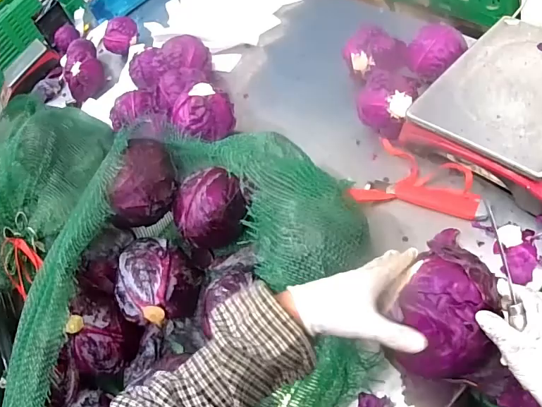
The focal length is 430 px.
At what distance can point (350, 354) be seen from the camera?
1.615 feet

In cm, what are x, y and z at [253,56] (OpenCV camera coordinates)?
(-5.8, -34.9, 101.1)

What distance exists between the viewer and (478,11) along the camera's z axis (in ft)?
4.047

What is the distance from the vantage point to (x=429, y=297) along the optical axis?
38.3 centimetres

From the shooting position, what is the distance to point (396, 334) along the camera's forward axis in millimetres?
350

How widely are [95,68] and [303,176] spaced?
0.931 m

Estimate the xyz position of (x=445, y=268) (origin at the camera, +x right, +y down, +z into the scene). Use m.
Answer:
(0.169, 0.065, 0.395)

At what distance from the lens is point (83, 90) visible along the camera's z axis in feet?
3.924

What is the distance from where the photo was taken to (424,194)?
606mm

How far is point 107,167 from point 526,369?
59.9cm

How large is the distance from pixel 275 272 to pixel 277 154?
0.598 feet

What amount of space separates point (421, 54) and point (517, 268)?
0.399m

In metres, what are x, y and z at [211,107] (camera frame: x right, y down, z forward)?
(-0.115, -0.172, 0.781)

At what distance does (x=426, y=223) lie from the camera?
58.6 cm

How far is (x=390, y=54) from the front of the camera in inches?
28.50

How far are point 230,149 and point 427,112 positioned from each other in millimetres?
292

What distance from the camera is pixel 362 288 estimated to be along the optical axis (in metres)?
0.392
